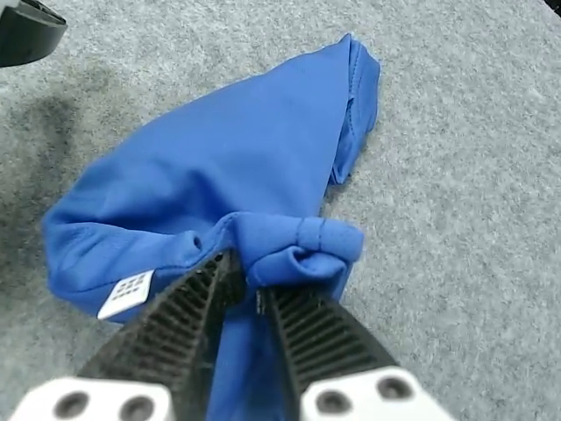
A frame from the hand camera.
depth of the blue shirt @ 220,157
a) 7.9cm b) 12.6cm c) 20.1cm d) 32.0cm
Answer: c
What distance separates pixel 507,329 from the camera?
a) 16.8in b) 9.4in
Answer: b
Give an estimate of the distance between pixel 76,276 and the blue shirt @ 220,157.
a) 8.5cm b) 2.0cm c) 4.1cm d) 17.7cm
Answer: a
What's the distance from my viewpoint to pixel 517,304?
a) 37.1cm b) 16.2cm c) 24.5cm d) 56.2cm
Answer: c
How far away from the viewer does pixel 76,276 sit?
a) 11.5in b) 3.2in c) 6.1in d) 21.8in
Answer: c
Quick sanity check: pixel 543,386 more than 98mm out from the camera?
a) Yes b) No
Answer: a
